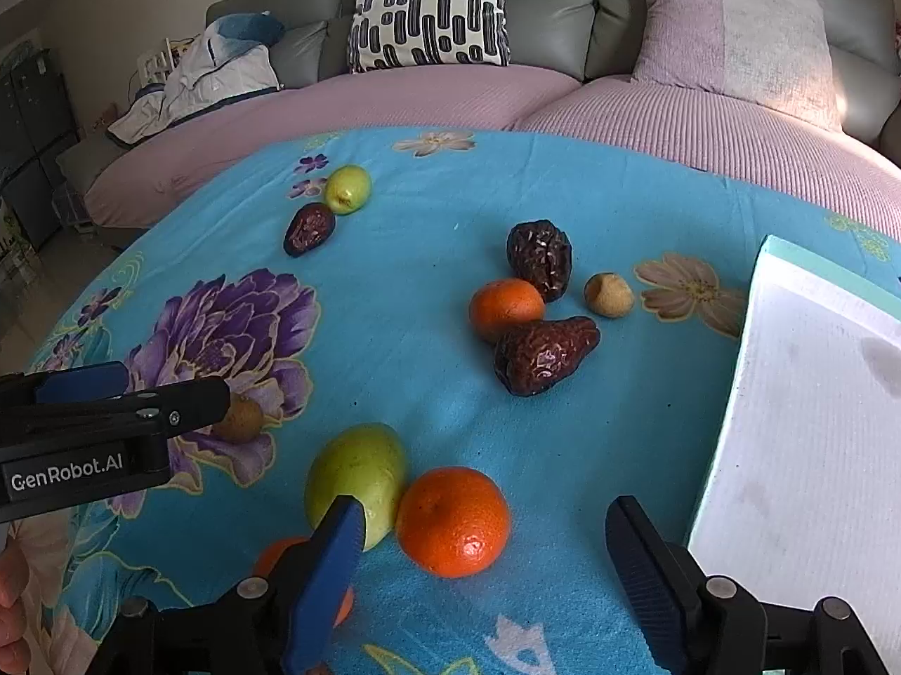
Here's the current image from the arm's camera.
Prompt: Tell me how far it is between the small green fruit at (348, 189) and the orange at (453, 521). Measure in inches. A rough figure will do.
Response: Around 11 inches, point to point.

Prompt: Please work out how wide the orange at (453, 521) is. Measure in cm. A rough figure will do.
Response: Approximately 4 centimetres.

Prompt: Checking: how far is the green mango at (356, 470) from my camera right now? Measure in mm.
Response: The green mango at (356, 470) sits about 143 millimetres away.

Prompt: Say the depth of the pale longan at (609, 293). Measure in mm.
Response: Somewhere near 209 millimetres.

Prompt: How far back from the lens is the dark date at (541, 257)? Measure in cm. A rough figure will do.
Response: Somewhere near 22 centimetres.

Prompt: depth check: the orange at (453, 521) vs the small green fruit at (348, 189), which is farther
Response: The small green fruit, it's more distant.

